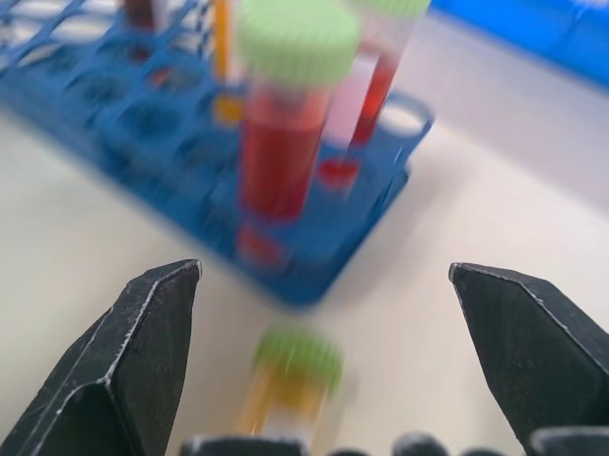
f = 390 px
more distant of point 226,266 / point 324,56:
Point 226,266
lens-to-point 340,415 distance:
15.4 cm
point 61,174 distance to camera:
20.4 cm
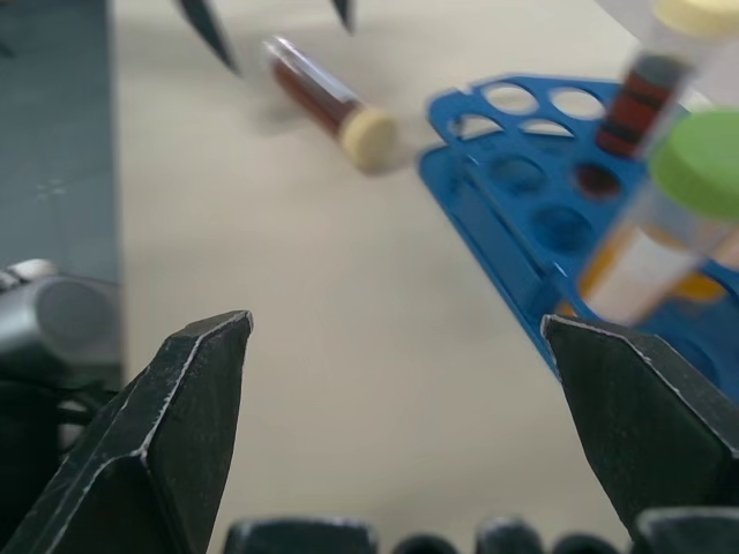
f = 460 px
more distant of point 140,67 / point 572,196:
Point 140,67
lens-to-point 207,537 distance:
7.0 cm
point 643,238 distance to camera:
14.3 cm
